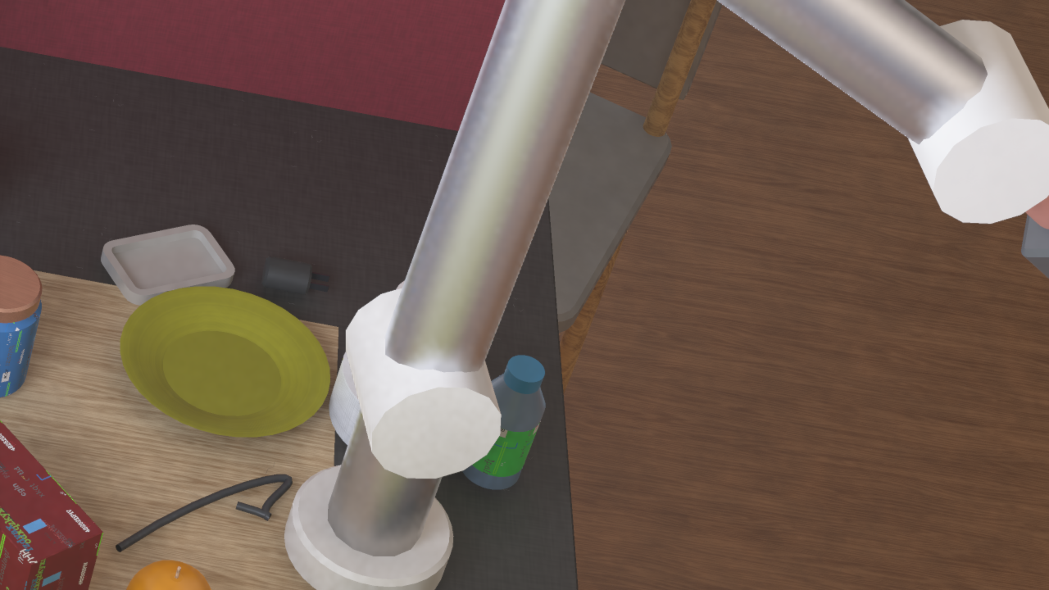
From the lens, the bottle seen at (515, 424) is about 8.0 ft away.
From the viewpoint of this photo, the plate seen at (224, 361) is 8.3 ft away.
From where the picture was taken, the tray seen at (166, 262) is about 8.5 ft away.
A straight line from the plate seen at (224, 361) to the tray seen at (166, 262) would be 0.4 ft long.
